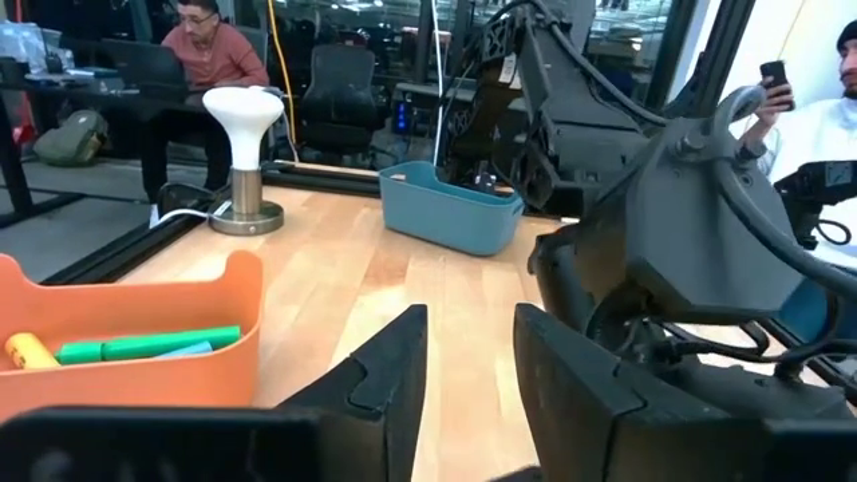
Q: For the orange marker at column 28, row 352 to come late in a sideways sweep across the picture, which side should the sweep start on, right or left?
A: Right
Q: If this image is rotated 90 degrees clockwise, would the orange marker at column 28, row 352 end up below or above the gripper?
A: Above
